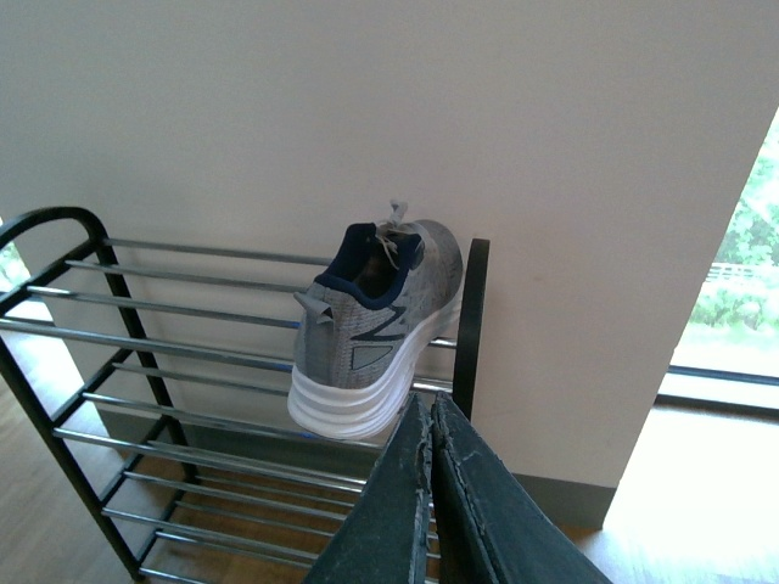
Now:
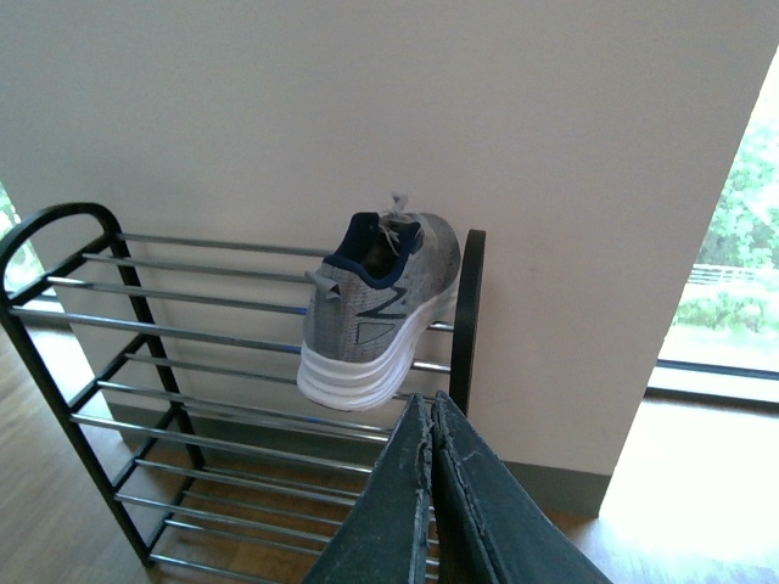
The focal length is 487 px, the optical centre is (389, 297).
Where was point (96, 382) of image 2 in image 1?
[82, 394]
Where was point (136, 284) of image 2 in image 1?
[125, 294]
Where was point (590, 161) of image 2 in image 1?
[601, 166]
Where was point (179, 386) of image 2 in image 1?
[171, 396]
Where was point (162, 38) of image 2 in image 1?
[147, 33]
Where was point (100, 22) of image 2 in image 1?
[81, 16]
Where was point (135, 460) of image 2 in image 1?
[124, 472]
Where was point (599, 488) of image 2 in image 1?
[604, 500]
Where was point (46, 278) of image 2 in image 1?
[26, 287]
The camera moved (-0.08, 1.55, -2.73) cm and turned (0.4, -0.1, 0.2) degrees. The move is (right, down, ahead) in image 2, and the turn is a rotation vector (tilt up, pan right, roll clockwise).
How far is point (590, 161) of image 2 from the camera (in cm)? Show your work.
Match in image 1: (601, 166)
Lens distortion: small
Without the rotation = (601, 166) rotated by (-0.4, 0.1, -0.2) degrees = (601, 169)
Parallax in x = 601 − 590 = 11 px
Pixels from centre = 601 − 389 = 212 px
Depth = (focal length × move right − pixels from centre × move ahead) / parallax = (487 × (-0.08) − 212 × (-2.73)) / 11 = (-38.96 − (-578.76)) / 11 = 539.8 / 11 = 49.1 cm
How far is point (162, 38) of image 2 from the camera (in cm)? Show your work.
Match in image 1: (147, 33)
Lens distortion: small
Without the rotation = (147, 33) rotated by (-0.4, 0.1, -0.2) degrees = (148, 38)
Parallax in x = 148 − 162 = -14 px
Pixels from centre = 148 − 389 = -241 px
Depth = (focal length × move right − pixels from centre × move ahead) / parallax = (487 × (-0.08) − (-241) × (-2.73)) / (-14) = (-38.96 − 657.93) / (-14) = -696.89 / (-14) = 49.8 cm
